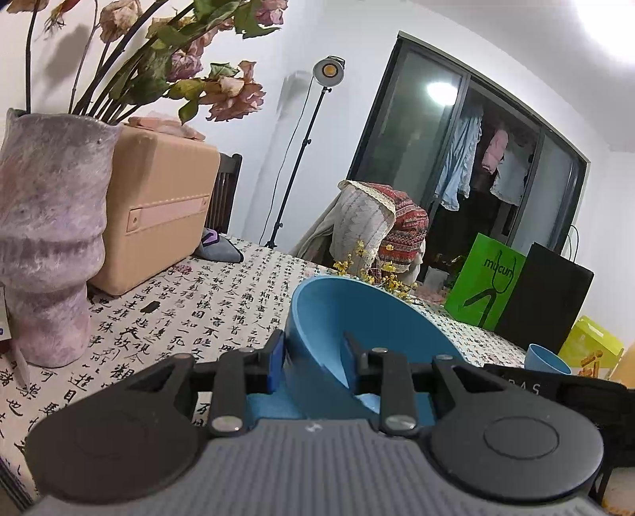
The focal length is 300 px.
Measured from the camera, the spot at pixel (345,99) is 1.90 m away.
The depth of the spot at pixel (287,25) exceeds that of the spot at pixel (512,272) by 0.35 m.
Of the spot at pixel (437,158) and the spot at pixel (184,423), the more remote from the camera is the spot at pixel (437,158).
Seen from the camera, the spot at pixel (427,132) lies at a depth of 2.13 m.
